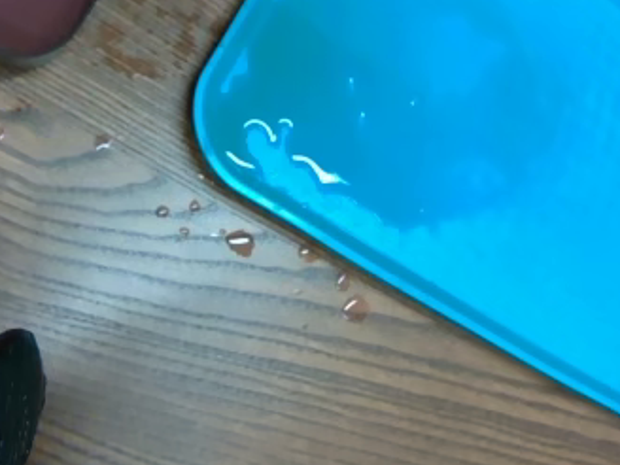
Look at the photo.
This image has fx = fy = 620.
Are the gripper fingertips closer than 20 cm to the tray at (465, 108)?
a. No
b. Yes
a
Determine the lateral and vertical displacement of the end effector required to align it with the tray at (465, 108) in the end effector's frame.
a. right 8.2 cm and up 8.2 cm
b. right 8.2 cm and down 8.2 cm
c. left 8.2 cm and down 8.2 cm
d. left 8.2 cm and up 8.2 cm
b
